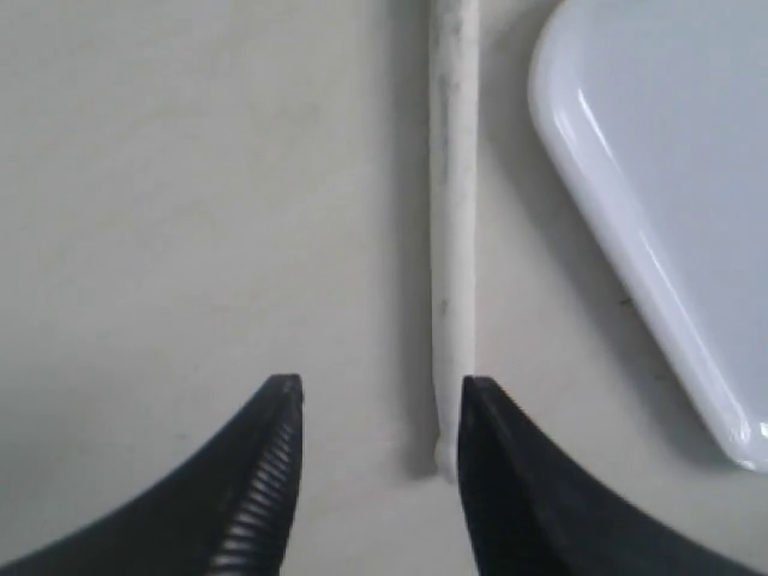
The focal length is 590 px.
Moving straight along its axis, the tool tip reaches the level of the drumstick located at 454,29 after 79 millimeters.
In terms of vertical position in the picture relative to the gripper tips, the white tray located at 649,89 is further up.
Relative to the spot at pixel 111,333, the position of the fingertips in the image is lower.
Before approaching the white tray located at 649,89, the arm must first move 79 millimeters right and 57 millimeters up.
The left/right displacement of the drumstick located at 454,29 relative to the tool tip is 19 millimeters right.
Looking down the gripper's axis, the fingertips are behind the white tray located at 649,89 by 86 millimeters.
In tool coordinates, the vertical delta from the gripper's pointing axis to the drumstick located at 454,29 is 74 millimeters up.
